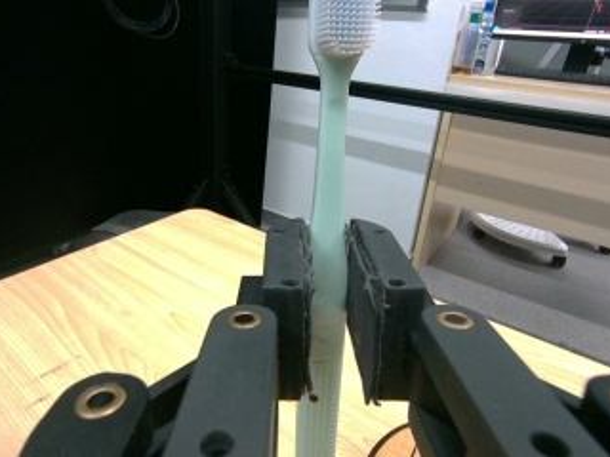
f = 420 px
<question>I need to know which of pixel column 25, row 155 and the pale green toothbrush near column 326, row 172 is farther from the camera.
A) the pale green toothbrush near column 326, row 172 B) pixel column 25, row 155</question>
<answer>B) pixel column 25, row 155</answer>
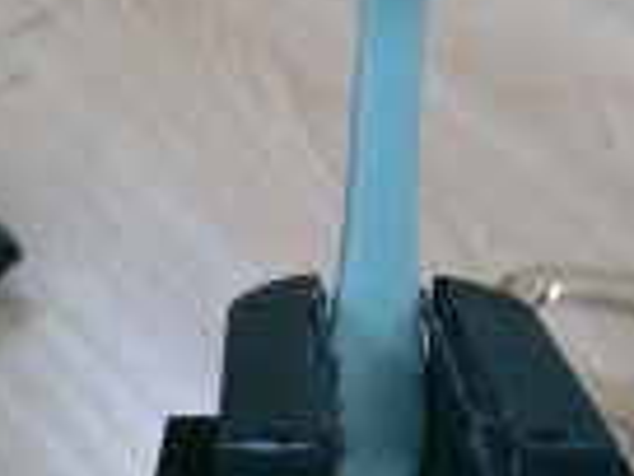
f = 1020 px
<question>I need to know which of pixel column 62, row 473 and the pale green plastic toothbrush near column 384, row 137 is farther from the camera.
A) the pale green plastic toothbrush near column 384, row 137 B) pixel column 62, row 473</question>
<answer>B) pixel column 62, row 473</answer>
